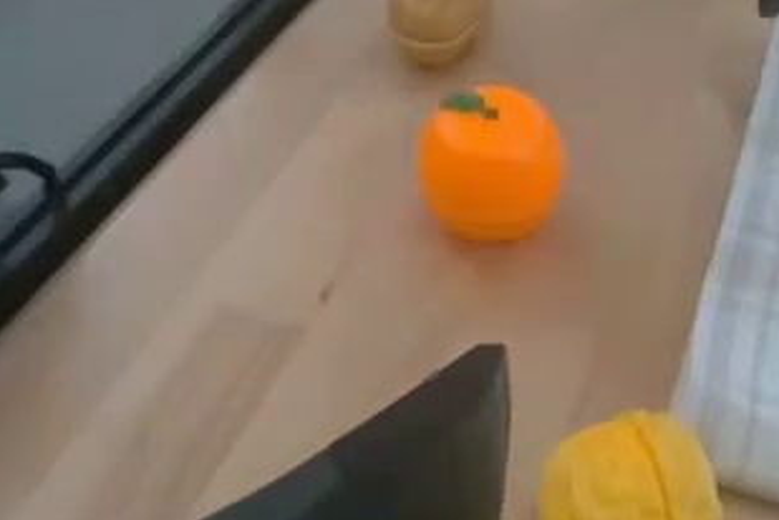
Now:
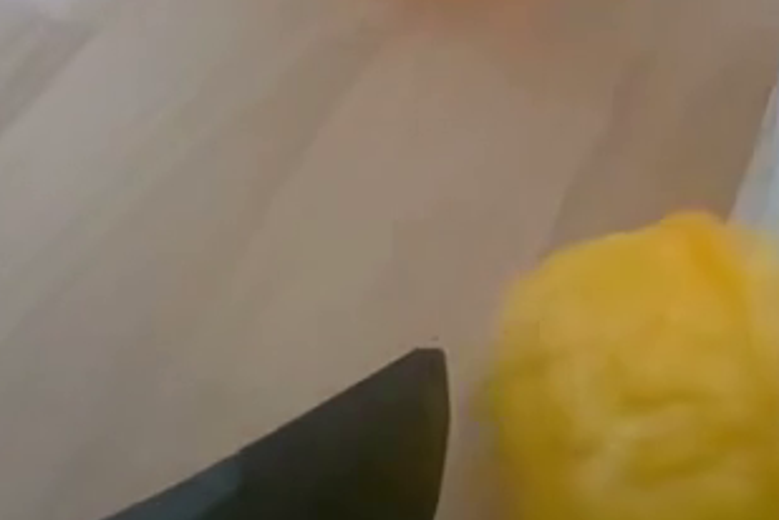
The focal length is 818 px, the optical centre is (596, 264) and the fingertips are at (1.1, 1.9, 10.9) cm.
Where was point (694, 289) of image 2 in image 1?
[632, 448]
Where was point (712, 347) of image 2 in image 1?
[642, 474]
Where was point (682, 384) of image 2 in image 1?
[629, 491]
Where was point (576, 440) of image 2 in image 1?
out of view
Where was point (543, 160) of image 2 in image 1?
[559, 378]
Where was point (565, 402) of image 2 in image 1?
[577, 505]
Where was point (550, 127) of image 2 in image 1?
[562, 358]
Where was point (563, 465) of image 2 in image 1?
out of view
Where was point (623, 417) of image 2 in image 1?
[603, 509]
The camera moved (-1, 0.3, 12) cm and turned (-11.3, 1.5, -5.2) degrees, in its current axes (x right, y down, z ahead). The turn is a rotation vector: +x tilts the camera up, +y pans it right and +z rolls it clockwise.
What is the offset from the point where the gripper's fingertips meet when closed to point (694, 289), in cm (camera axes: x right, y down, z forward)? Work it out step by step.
Same point in image 1: (632, 448)
Lens distortion: small
With the camera's turn undone = (632, 448) rotated by (11.3, -1.5, 5.2) degrees = (601, 285)
Shift in x = 601 - 694 = -93 px
Pixels from centre = 601 - 596 = 5 px
Depth = (focal length × move right - pixels from centre × move ahead) / shift = (818 × (-1) - 5 × 12) / (-93) = (-818 - 60) / (-93) = -878 / (-93) = 9.4 cm
Right of the camera = (x - centre x) × depth / focal length = (694 - 596) × 9.4 / 818 = 1.1 cm
Down from the camera = (y - centre y) × depth / focal length = (289 - 264) × 9.4 / 818 = 0.3 cm
Offset = (right, down, depth) - fingertips = (1.1, 0.3, 9.4) - (1.1, 1.9, 10.9) = (0.0, -1.6, -1.5) cm
If I closed now, would that point be between the fingertips? no
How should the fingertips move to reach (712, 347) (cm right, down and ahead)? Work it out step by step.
Same point in image 1: (642, 474)
Lens distortion: small
With the camera's turn undone = (642, 474) rotated by (11.3, -1.5, 5.2) degrees = (608, 311)
Shift in x = 608 - 712 = -104 px
Pixels from centre = 608 - 596 = 12 px
Depth = (focal length × move right - pixels from centre × move ahead) / shift = (818 × (-1) - 12 × 12) / (-104) = (-818 - 144) / (-104) = -962 / (-104) = 9.2 cm
Right of the camera = (x - centre x) × depth / focal length = (712 - 596) × 9.2 / 818 = 1.3 cm
Down from the camera = (y - centre y) × depth / focal length = (347 - 264) × 9.2 / 818 = 0.9 cm
Offset = (right, down, depth) - fingertips = (1.3, 0.9, 9.2) - (1.1, 1.9, 10.9) = (0.2, -1.0, -1.7) cm
If I closed now, would that point be between the fingertips? maybe
